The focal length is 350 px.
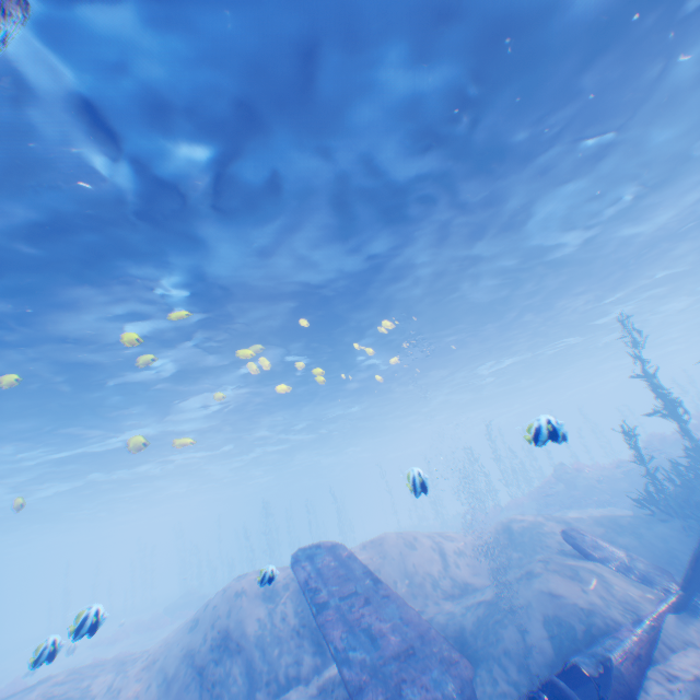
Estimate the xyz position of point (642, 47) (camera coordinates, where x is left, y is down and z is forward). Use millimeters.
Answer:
(-7184, -7426, 8594)

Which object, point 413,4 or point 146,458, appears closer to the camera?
point 413,4

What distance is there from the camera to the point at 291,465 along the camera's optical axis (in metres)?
55.2

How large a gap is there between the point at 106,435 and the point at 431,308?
22.2 metres

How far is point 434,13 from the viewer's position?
22.6 ft

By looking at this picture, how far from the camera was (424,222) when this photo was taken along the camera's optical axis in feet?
40.3

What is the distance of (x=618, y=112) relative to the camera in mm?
10148

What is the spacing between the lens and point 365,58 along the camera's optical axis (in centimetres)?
727

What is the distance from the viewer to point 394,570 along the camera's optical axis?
38.2 ft

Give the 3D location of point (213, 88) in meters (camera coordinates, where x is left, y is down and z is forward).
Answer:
(2.74, -5.28, 7.05)

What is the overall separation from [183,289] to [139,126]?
5.65 meters

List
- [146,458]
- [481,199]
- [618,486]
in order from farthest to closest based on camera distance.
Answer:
1. [146,458]
2. [618,486]
3. [481,199]

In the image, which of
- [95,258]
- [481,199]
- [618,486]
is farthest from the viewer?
[618,486]

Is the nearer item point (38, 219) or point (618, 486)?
point (38, 219)

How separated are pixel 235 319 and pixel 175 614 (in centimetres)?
2876

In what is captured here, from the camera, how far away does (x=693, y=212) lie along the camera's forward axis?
1647cm

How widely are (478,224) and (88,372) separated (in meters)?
17.5

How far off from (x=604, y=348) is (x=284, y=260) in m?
38.9

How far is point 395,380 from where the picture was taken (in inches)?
1114

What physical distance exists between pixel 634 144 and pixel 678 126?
132cm

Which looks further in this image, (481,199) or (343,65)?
(481,199)

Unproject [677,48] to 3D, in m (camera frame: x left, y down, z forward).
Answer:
(-8.28, -7.62, 8.85)

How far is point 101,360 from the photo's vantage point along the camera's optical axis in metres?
14.8
